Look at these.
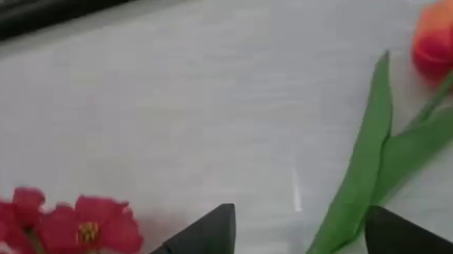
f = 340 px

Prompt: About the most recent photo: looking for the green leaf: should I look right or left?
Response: Right

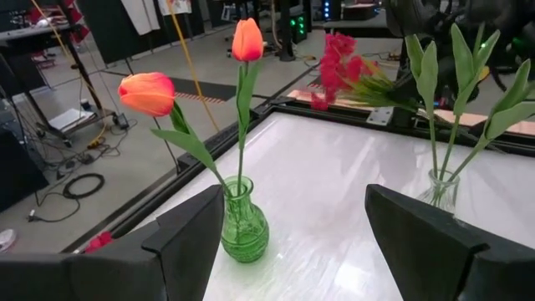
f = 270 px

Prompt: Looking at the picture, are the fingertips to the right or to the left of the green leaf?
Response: Right

